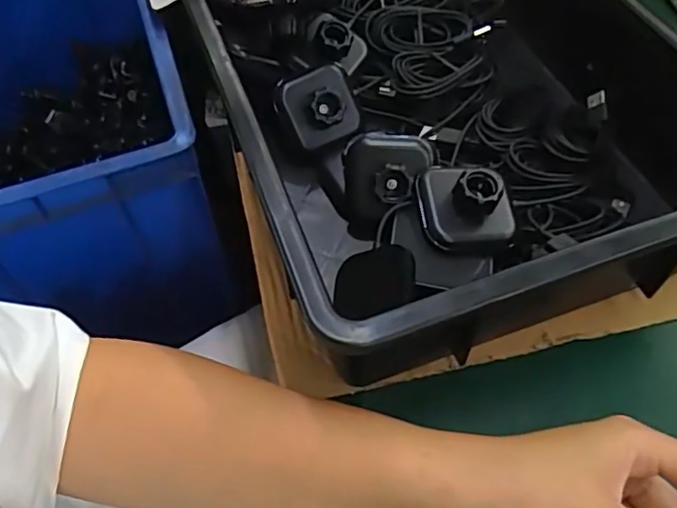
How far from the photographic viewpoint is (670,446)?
0.854 feet

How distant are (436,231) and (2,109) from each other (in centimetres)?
72.7

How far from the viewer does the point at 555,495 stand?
0.242 m

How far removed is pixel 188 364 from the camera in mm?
321

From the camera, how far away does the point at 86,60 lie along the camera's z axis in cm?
81.1

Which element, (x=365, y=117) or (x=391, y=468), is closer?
(x=391, y=468)

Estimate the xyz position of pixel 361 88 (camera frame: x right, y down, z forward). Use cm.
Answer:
(1.7, -12.3, 45.1)

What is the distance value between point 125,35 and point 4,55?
163 mm

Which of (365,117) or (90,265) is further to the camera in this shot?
(90,265)

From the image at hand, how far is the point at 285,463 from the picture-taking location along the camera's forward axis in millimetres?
278

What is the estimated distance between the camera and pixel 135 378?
1.030 feet

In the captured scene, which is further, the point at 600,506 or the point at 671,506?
the point at 671,506

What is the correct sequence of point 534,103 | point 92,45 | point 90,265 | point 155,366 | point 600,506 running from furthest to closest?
point 92,45 → point 90,265 → point 534,103 → point 155,366 → point 600,506

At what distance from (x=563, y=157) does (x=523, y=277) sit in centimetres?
15.2

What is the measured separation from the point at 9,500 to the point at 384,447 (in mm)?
176

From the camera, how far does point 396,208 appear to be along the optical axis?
0.371 metres

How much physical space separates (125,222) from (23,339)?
0.307 metres

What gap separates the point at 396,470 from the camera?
0.261 m

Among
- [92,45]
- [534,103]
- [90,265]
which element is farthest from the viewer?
[92,45]

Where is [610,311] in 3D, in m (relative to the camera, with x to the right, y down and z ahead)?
(0.163, 0.035, 0.369)

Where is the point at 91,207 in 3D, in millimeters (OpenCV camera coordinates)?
(-225, -42, 542)

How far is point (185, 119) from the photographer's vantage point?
507 mm

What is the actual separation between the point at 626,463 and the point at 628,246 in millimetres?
97
